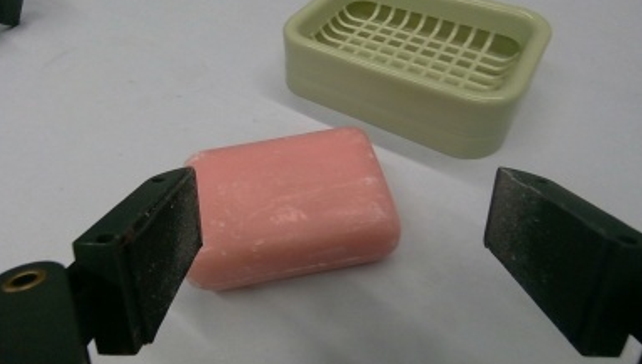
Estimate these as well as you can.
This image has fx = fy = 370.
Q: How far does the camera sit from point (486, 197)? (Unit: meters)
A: It's about 0.159 m away.
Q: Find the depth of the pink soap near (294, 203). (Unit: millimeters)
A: I'd estimate 129 mm.
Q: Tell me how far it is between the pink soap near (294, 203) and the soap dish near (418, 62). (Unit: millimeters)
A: They're about 116 mm apart.
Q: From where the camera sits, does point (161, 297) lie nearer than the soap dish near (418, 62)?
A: yes
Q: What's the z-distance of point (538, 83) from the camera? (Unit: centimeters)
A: Depth: 20.1 cm.
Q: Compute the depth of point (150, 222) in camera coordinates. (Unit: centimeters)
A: About 7.0 cm from the camera.
